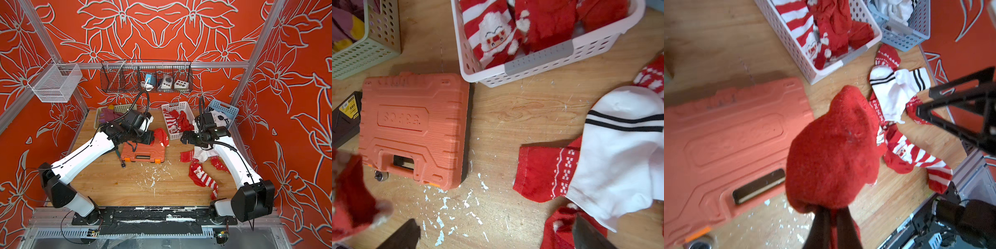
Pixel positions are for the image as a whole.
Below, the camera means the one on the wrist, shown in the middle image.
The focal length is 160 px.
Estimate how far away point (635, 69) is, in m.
0.220
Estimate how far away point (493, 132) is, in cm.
30.0
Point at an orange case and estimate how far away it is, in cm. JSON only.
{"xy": [413, 124], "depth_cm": 30.1}
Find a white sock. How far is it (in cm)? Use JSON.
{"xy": [619, 157], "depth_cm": 19.8}
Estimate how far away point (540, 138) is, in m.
0.267
